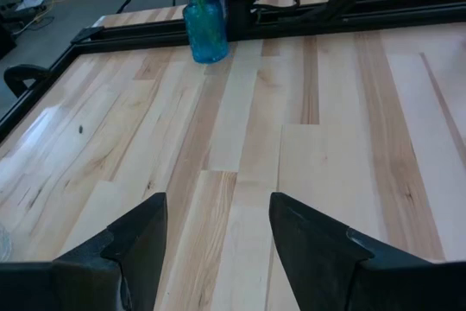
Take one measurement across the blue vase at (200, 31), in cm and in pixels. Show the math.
Physical size ≈ 6.2 cm
Edges: (187, 33), (224, 28)
Size in pixels = sqrt((224 - 187)^2 + (33 - 28)^2) = 37 px
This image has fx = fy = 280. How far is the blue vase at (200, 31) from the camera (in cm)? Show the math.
Distance from the camera = focal length * physical size / size in pixels = 280 * 6.2 / 37 = 46.9 cm
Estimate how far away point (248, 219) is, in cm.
28.1
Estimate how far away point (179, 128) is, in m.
0.392
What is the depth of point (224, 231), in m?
0.278
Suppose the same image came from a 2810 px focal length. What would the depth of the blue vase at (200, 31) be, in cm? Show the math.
Distance from the camera = focal length * physical size / size in pixels = 2810 * 6.2 / 37 = 470.9 cm
